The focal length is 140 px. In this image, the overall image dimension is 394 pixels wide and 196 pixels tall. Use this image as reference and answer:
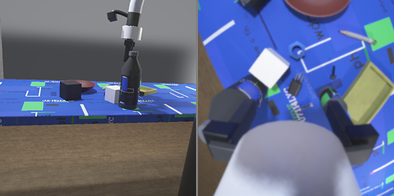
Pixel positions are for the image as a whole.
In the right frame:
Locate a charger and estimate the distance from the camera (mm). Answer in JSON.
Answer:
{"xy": [295, 85], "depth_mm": 272}

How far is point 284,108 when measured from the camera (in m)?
0.323

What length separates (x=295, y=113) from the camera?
0.328 metres

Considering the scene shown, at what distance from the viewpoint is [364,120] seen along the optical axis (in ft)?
1.087

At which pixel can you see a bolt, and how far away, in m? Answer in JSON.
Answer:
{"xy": [307, 106], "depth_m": 0.312}

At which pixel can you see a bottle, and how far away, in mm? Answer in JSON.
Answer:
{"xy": [234, 99], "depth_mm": 168}

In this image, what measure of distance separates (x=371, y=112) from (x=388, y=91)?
0.243 feet

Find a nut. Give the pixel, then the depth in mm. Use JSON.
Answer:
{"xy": [293, 55], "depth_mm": 260}

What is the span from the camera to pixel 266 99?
12.41 inches

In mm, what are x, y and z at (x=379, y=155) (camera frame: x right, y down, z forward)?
(295, 212, 392)

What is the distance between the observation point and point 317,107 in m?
0.321

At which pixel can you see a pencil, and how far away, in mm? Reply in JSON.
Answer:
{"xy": [359, 37], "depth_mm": 248}

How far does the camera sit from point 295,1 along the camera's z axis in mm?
221

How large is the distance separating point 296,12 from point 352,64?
0.544 feet

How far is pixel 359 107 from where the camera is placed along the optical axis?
0.317 meters

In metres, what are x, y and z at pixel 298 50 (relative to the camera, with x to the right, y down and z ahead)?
(0.005, -0.099, 0.272)

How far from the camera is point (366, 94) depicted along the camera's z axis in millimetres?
305

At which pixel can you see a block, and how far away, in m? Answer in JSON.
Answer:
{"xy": [268, 67], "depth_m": 0.234}
